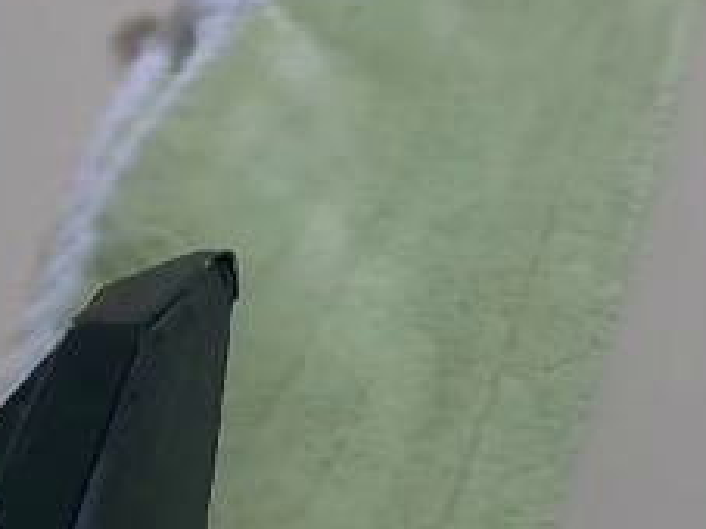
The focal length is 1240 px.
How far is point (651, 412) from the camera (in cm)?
22.9
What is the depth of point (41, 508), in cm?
8.1
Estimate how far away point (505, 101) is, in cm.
27.6
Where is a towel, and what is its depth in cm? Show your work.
Pixel: (402, 98)
Edge pixels: (90, 150), (618, 296)
Size in the image = √((618 - 90)² + (296 - 150)²) = 548 px
Real size ≈ 12.0 cm
Depth = focal length × real size / size in the image = 1240 × 12.0 / 548 = 27.2 cm
